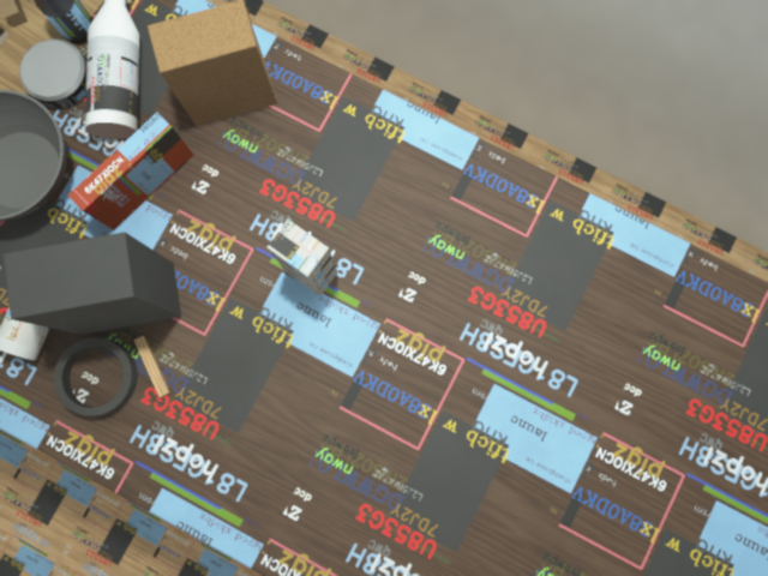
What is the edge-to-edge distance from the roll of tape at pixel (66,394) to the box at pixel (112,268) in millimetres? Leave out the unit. 10
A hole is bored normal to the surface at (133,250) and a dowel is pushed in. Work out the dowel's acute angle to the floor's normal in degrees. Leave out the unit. 90
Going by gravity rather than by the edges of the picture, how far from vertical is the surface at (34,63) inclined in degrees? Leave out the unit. 90
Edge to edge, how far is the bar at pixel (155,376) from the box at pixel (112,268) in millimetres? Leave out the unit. 17
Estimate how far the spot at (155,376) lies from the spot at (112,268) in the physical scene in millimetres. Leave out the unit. 207
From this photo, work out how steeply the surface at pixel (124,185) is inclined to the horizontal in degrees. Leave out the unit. 90
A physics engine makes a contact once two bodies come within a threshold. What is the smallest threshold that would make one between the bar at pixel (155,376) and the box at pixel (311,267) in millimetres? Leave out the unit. 195
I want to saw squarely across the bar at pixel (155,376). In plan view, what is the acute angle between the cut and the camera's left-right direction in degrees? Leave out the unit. 25
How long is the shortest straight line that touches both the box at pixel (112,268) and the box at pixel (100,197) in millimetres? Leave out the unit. 56
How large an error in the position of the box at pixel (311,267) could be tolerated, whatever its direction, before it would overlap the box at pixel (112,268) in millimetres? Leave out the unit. 140
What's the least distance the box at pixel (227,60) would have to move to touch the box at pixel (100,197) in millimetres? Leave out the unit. 29
